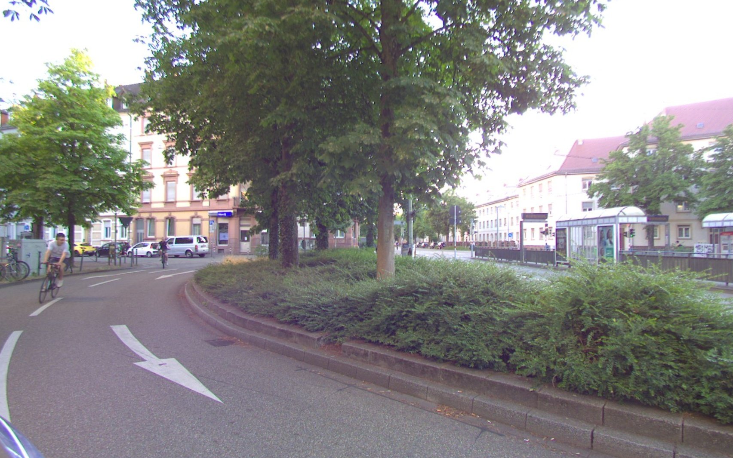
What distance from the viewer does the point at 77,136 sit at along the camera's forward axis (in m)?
19.8

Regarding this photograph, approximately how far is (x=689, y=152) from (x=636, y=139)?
17.3 feet

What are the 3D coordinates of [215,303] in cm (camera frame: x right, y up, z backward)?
(-325, -155, -914)

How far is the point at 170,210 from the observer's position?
4473 centimetres

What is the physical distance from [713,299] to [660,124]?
54.7 m

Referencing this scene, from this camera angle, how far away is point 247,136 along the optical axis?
10595mm

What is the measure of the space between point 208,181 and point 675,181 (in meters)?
45.3

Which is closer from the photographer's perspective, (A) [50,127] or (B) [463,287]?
(B) [463,287]

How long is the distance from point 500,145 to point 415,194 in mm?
1861

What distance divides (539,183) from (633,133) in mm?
14169

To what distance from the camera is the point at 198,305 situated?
9.87m

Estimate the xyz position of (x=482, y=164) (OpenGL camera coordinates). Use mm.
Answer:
(2153, 1172, -8033)

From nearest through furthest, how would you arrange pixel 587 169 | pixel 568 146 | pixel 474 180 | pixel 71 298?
pixel 474 180, pixel 71 298, pixel 587 169, pixel 568 146

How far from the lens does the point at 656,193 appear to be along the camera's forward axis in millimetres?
44733

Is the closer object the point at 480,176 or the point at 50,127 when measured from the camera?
the point at 480,176

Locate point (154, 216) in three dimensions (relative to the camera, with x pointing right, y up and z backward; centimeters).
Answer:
(-2270, 130, -4550)

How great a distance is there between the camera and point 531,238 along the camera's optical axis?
6357cm

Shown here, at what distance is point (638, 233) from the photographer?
172 feet

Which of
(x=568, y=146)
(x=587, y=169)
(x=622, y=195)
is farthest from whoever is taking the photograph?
(x=568, y=146)

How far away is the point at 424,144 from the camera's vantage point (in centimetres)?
678

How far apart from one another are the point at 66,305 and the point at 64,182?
1256 cm

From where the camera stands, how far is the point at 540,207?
61.1 metres

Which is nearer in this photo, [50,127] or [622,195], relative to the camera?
[50,127]
